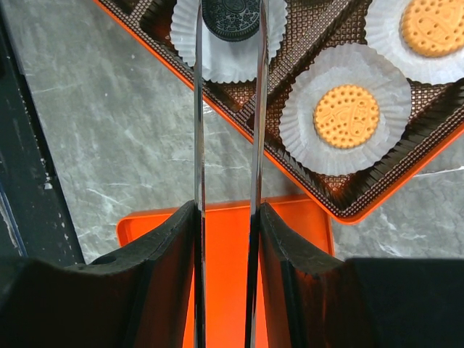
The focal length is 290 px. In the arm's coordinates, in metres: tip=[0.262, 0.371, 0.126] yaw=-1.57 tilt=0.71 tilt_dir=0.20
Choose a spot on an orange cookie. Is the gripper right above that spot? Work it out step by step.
Orange cookie: at (346, 112)
Going straight down, the gripper lands at: (253, 171)
Error right in the image ~ 0.073 m
Error up in the image ~ 0.051 m
Image right, in the arm's axes = (cos(yaw), sin(yaw)) = (cos(-1.57), sin(-1.57)) = (0.001, -1.000)
Image up, in the arm's axes = (-sin(yaw), cos(yaw)) = (1.000, 0.001)
Move = error right * image right + error up * image up = 0.073 * (0.001, -1.000) + 0.051 * (1.000, 0.001) = (0.051, -0.073) m
Goal = tip + move = (0.262, 0.371) + (0.051, -0.073) = (0.313, 0.298) m
Length of the move = sqrt(0.051**2 + (-0.073)**2) = 0.089 m
Lined up (within 0.02 m)? 0.089 >= 0.02, so no
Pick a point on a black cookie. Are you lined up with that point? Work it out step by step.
Black cookie: at (233, 19)
Going straight down, the gripper lands at: (253, 171)
Error right in the image ~ -0.010 m
Error up in the image ~ 0.113 m
Image right, in the arm's axes = (cos(yaw), sin(yaw)) = (cos(-1.57), sin(-1.57)) = (0.001, -1.000)
Image up, in the arm's axes = (-sin(yaw), cos(yaw)) = (1.000, 0.001)
Move = error right * image right + error up * image up = -0.010 * (0.001, -1.000) + 0.113 * (1.000, 0.001) = (0.113, 0.010) m
Goal = tip + move = (0.262, 0.371) + (0.113, 0.010) = (0.375, 0.381) m
Length of the move = sqrt(0.113**2 + 0.010**2) = 0.113 m
Lined up (within 0.02 m)? 0.113 >= 0.02, so no
